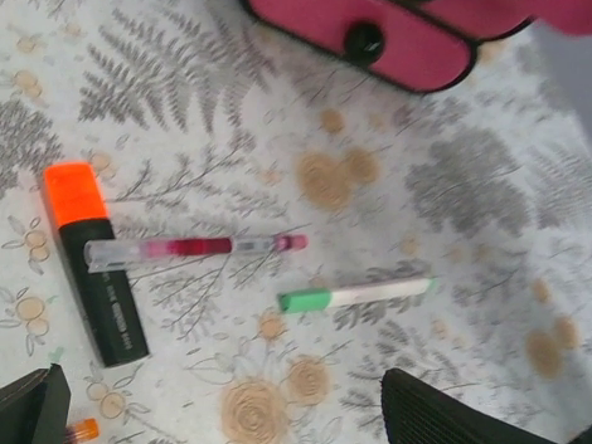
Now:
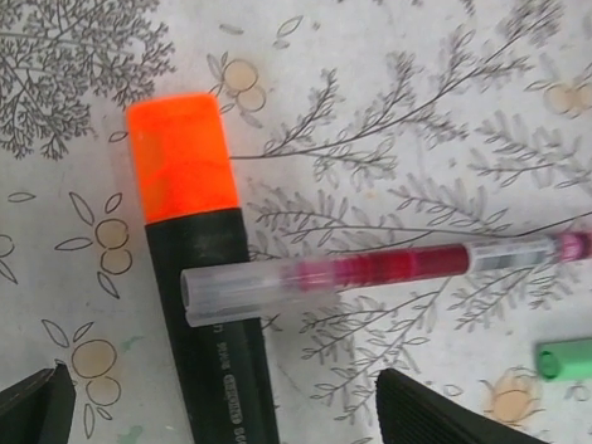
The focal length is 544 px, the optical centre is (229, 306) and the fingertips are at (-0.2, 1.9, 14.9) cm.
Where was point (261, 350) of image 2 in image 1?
[131, 297]
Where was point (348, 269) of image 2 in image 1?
[171, 246]
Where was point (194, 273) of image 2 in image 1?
[91, 244]
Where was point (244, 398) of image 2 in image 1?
[126, 316]
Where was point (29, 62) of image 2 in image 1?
out of view
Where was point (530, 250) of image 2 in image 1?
[261, 240]
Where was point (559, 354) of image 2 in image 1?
[288, 295]
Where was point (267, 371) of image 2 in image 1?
[136, 309]
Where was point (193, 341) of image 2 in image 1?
[90, 290]
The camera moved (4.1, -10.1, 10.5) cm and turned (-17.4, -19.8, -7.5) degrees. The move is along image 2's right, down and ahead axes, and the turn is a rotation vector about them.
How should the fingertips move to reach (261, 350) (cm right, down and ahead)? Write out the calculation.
Same point in image 1: (131, 297)
Lens distortion: small
Without the rotation = (131, 297) rotated by (17.4, 19.8, 7.5) degrees = (335, 124)
Parallax in y = 124 - 350 = -226 px
Pixels from centre = 124 - 306 = -182 px
Depth = (focal length * move down - pixels from centre * move ahead) / parallax = (544 * (-10.1) - (-182) * 10.5) / (-226) = (-5494.4 - (-1911)) / (-226) = -3583.4 / (-226) = 15.9 cm
Right of the camera = (x - centre x) * depth / focal length = (261 - 229) * 15.9 / 544 = 0.9 cm
Down from the camera = (y - centre y) * depth / focal length = (350 - 306) * 15.9 / 544 = 1.3 cm
Offset = (right, down, depth) - fingertips = (0.9, 1.3, 15.9) - (-0.2, 1.9, 14.9) = (1.1, -0.6, 1.0) cm
If I closed now, would that point be between the fingertips? maybe
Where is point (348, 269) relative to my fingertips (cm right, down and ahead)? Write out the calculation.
Same point in image 1: (171, 246)
Lens distortion: small
Without the rotation = (171, 246) rotated by (17.4, 19.8, 7.5) degrees = (388, 67)
Parallax in y = 67 - 269 = -202 px
Pixels from centre = 67 - 306 = -239 px
Depth = (focal length * move down - pixels from centre * move ahead) / parallax = (544 * (-10.1) - (-239) * 10.5) / (-202) = (-5494.4 - (-2509.5)) / (-202) = -2984.9 / (-202) = 14.8 cm
Right of the camera = (x - centre x) * depth / focal length = (348 - 229) * 14.8 / 544 = 3.2 cm
Down from the camera = (y - centre y) * depth / focal length = (269 - 306) * 14.8 / 544 = -1.0 cm
Offset = (right, down, depth) - fingertips = (3.2, -1.0, 14.8) - (-0.2, 1.9, 14.9) = (3.4, -2.9, -0.1) cm
If I closed now, would that point be between the fingertips? no
